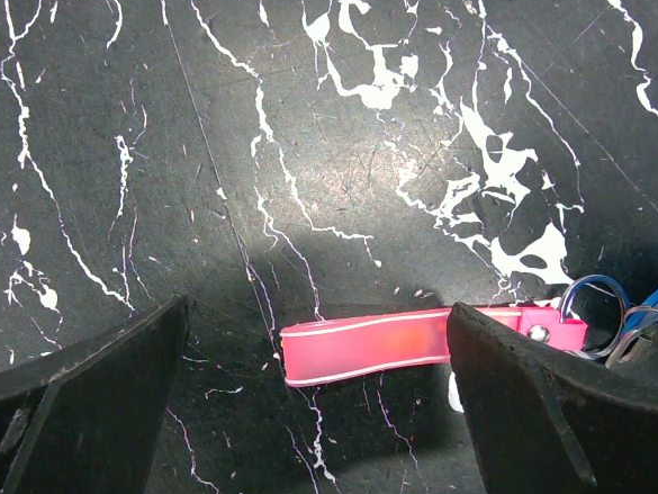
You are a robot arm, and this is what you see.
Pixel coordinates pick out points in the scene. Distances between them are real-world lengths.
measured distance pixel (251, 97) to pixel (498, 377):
116 millimetres
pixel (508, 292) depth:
158 millimetres
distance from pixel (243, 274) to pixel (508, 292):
94 millimetres
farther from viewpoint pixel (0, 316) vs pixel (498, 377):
pixel (0, 316)
